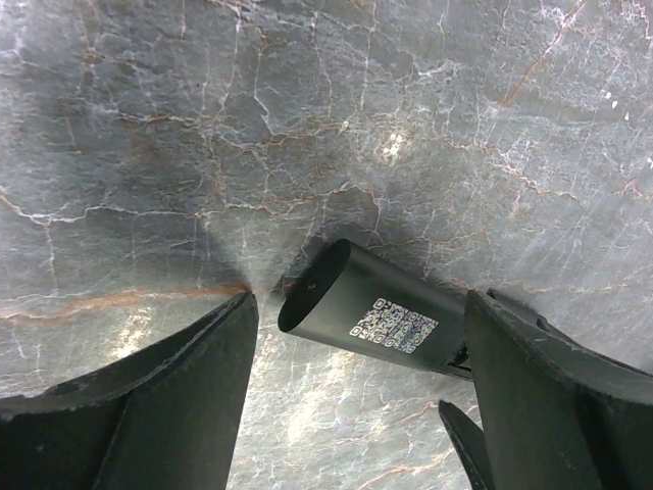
From this vantage point, how far off is the spot at pixel 462,106? Answer: About 14.2 centimetres.
Please report the distance between the lens and the spot at pixel 458,389. Answer: About 25.9 centimetres.
Please tell me the depth of the spot at pixel 46,375 as seen from the camera. Answer: About 14.1 centimetres.
From the camera's point of view, how much farther is the spot at pixel 609,210 than the spot at pixel 11,57? Answer: About 12.0 centimetres.
How far back from the lens is the spot at pixel 596,231? Answer: About 22.0 centimetres.
Find the depth of the spot at pixel 533,302. Answer: About 23.6 centimetres.
